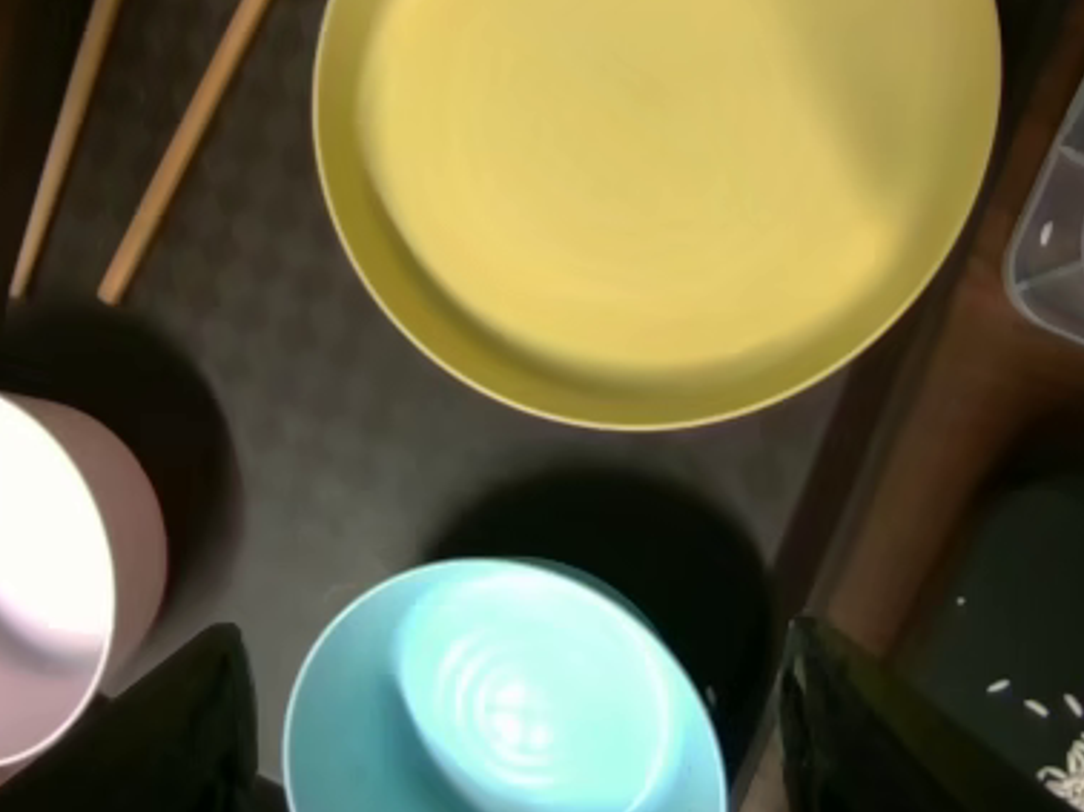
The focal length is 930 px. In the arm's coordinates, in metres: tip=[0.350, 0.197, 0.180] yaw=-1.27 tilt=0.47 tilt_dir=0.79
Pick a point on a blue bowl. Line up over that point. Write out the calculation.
Blue bowl: at (497, 724)
Going straight down, the gripper lands at: (649, 471)
Error right in the picture ≈ -0.044 m
Error up in the picture ≈ -0.077 m
Picture right, in the arm's axes = (cos(yaw), sin(yaw)) = (cos(-1.27), sin(-1.27)) = (0.296, -0.955)
Picture up, in the arm's axes = (-sin(yaw), cos(yaw)) = (0.955, 0.296)
Move = error right × picture right + error up × picture up = -0.044 × (0.296, -0.955) + (-0.077) × (0.955, 0.296) = (-0.087, 0.019) m
Goal = tip + move = (0.350, 0.197) + (-0.087, 0.019) = (0.263, 0.216) m
Length of the move = √((-0.087)² + 0.019²) = 0.089 m
Lined up before moving (within 0.02 m)? 0.089 ≥ 0.02, so no
